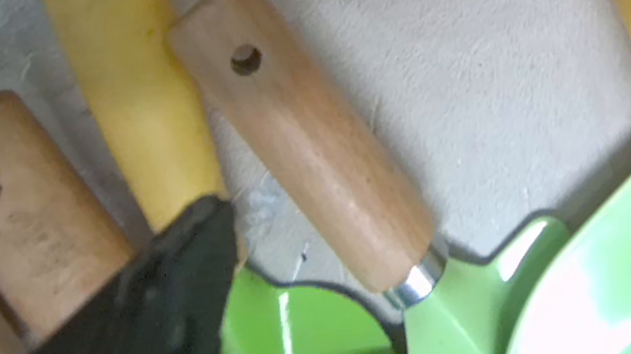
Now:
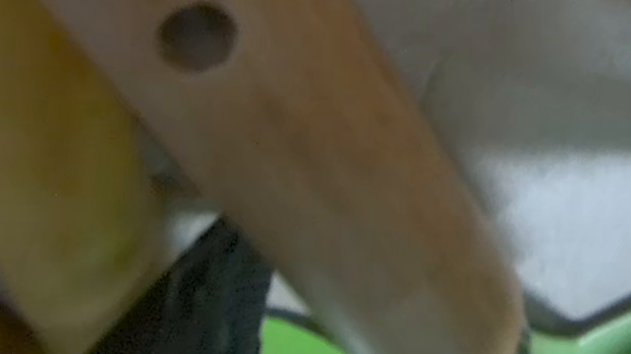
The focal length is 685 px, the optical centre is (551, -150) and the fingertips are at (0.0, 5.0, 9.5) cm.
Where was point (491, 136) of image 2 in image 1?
[415, 137]
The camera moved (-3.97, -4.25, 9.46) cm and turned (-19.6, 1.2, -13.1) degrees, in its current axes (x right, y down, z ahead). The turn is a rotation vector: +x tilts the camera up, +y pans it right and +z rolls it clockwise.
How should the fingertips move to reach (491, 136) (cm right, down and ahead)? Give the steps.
In image 1: (415, 137)
Lens distortion: small
Without the rotation = (415, 137) rotated by (19.6, -1.2, 13.1) degrees = (378, -146)
Shift in y = -146 - 136 = -282 px
Pixels from centre = -146 - (-150) = 4 px
Depth = (focal length * move down - pixels from centre * move ahead) / shift = (685 * (-4.25) - 4 * 9.46) / (-282) = (-2911.25 - 37.84) / (-282) = -2949.09 / (-282) = 10.5 cm
Right of the camera ≈ -0.9 cm
Down from the camera ≈ 4.1 cm
From the fingertips = (right, down, depth) - fingertips = (-0.9, 4.1, 10.5) - (0.0, 5.0, 9.5) = (-0.9, -0.9, 1.0) cm
Between the fingers? maybe
